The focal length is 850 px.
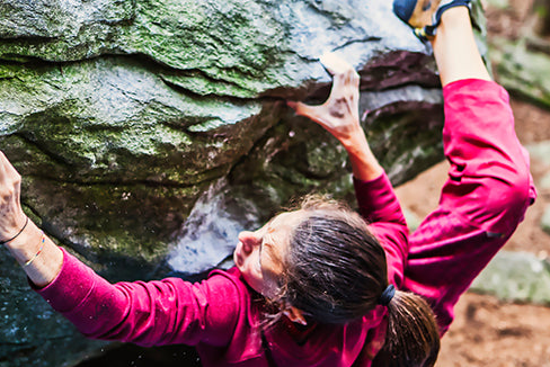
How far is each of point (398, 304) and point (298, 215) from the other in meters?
0.42

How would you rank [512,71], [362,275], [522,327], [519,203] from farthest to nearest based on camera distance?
1. [512,71]
2. [522,327]
3. [519,203]
4. [362,275]

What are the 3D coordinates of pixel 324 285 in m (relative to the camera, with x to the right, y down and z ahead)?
(0.14, 0.28, 2.37)

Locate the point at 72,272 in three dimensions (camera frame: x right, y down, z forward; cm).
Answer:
(-54, 24, 226)

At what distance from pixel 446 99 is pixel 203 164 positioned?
0.92 metres

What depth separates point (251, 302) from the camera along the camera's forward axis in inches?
103

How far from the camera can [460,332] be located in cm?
567

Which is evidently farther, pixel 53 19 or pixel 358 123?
pixel 358 123

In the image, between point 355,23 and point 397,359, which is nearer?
point 397,359

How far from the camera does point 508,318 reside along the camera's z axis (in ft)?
19.1

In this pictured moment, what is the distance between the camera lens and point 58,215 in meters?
2.68

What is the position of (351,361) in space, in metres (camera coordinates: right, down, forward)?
(0.23, 0.55, 2.58)

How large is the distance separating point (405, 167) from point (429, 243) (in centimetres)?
95

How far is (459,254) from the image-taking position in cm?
290

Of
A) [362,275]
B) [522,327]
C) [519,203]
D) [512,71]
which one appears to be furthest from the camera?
[512,71]

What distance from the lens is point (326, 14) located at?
3170 millimetres

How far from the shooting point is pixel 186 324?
244cm

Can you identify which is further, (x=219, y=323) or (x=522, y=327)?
(x=522, y=327)

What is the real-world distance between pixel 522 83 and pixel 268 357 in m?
6.35

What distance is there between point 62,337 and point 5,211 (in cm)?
101

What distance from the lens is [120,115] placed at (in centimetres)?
267

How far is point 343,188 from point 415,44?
25.7 inches

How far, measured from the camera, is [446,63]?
10.5 feet
